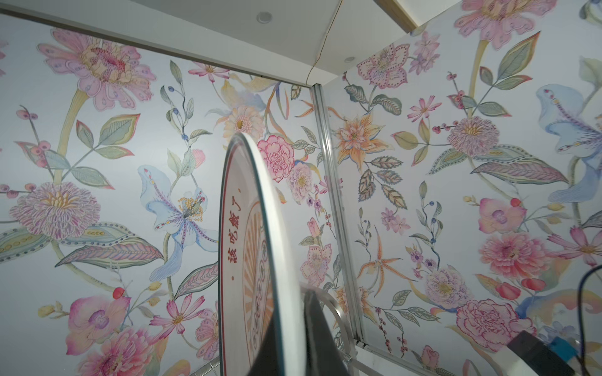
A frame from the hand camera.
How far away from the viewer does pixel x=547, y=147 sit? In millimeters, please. 455 millimeters.
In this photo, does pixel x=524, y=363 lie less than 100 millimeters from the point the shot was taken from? No.
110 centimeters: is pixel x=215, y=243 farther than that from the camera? No.
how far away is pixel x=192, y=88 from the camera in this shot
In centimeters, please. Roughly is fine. 55 centimeters.
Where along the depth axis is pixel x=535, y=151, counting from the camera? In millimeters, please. 469 millimeters.
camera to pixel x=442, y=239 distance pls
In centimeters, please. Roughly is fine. 62 centimeters.
